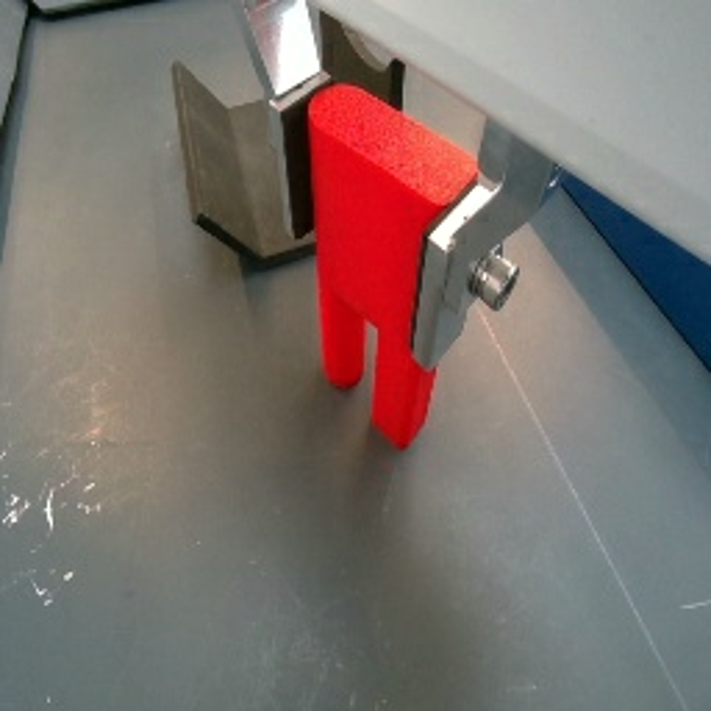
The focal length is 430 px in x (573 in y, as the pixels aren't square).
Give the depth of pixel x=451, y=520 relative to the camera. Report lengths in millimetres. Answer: Around 175 mm.
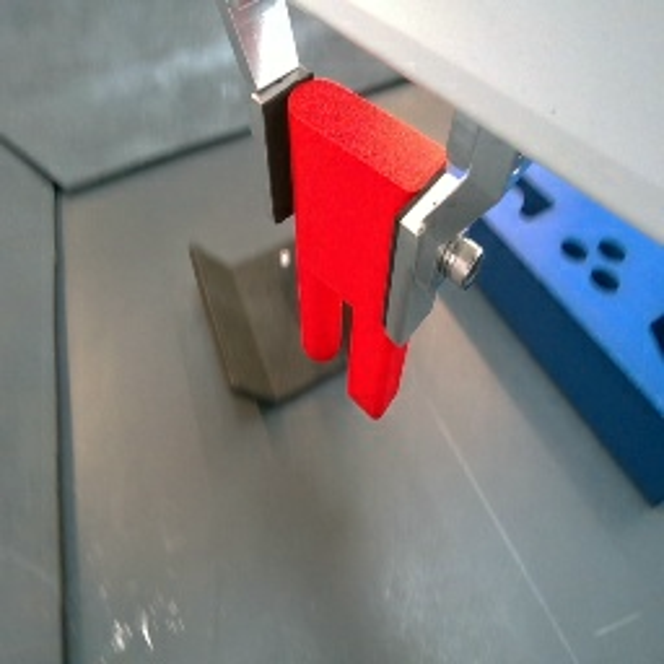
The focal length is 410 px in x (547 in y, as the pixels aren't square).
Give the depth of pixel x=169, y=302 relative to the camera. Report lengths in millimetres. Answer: Around 356 mm.
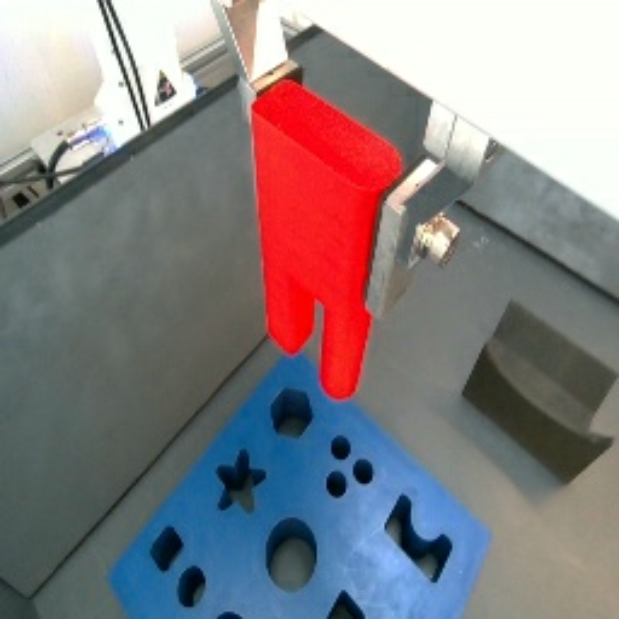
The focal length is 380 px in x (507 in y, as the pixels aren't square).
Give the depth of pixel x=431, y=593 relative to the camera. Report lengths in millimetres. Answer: Around 297 mm.
